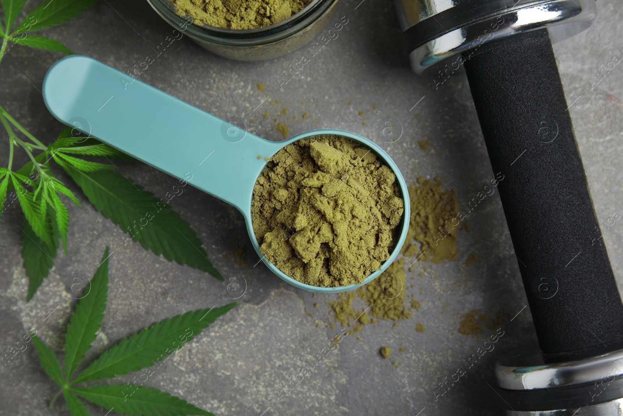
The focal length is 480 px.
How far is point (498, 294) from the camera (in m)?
0.183
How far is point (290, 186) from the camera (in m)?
0.158
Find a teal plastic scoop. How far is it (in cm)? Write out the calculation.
Location: (180, 138)
Edge pixels: (45, 75), (402, 243)
Size in the image = sqrt((402 - 45)^2 + (243 - 75)^2) = 395 px
Actual size ≈ 13.2 cm
Depth = focal length * actual size / size in the image = 480 * 13.2 / 395 = 16.0 cm
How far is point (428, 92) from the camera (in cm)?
18.5
